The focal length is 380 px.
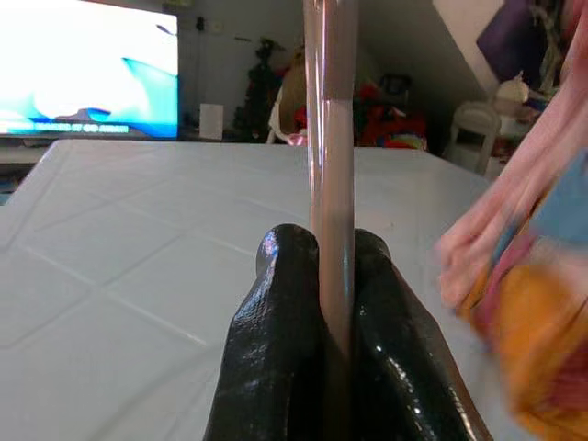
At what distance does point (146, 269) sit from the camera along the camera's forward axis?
1.082ft

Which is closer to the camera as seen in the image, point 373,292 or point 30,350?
point 373,292

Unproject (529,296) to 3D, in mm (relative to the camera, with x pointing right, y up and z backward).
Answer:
(126, -41, -204)

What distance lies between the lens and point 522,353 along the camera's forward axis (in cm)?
19.8

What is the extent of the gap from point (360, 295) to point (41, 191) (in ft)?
1.74

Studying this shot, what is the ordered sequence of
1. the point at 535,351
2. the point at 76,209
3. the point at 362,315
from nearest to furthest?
the point at 362,315
the point at 535,351
the point at 76,209

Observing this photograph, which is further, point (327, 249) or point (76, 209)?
point (76, 209)

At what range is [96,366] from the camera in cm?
22.5

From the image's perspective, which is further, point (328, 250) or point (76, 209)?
point (76, 209)

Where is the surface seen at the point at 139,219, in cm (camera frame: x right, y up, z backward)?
(-18.1, 0.2, -42.4)

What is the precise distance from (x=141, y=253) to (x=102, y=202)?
0.15m

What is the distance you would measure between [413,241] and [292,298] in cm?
40.6

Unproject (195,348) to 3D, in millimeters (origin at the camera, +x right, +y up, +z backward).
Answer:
(-68, -85, -248)

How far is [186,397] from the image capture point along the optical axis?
0.697ft

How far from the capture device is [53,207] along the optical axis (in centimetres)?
43.4

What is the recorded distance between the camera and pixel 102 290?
0.967 ft

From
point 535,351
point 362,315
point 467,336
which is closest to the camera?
point 362,315

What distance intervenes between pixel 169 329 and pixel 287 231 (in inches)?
8.16

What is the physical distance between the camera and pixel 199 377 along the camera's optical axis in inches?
8.92

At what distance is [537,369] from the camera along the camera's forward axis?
19.0 cm

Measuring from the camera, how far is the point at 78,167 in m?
0.57

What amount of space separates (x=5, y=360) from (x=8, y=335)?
0.02 meters

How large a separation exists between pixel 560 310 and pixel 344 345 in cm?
16.8
